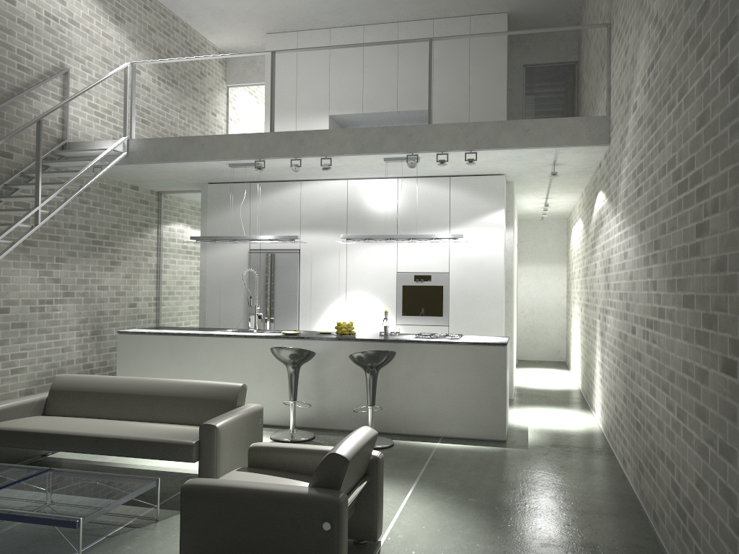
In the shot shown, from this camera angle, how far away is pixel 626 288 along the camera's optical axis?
540 cm

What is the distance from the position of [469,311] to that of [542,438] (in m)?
2.23

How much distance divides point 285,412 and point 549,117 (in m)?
7.13

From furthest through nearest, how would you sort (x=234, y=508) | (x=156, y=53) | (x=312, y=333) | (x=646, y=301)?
1. (x=156, y=53)
2. (x=312, y=333)
3. (x=646, y=301)
4. (x=234, y=508)

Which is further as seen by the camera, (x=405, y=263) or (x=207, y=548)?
(x=405, y=263)

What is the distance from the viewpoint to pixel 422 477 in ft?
16.8

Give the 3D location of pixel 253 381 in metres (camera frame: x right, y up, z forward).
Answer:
(-1.26, -1.14, 6.97)

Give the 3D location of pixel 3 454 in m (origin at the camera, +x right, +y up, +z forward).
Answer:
(-2.93, -1.42, 5.13)

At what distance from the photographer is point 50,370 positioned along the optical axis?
7.87m

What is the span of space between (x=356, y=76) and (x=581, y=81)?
3.68 m

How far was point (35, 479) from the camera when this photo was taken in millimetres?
4104

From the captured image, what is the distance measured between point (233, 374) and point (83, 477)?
9.56ft

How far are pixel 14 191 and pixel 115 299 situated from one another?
7.57ft

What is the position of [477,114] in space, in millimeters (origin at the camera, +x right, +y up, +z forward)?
(1761, 2656, 10447)

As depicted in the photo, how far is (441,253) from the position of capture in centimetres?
841

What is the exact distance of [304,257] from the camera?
8.87 metres

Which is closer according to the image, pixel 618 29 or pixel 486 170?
pixel 618 29

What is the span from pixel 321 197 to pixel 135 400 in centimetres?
426

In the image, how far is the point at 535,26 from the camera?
10912 mm

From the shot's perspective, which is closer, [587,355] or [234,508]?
[234,508]

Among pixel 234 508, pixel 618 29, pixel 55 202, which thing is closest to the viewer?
pixel 234 508

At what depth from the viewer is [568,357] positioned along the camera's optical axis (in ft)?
41.8

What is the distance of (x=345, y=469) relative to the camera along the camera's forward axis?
10.2ft
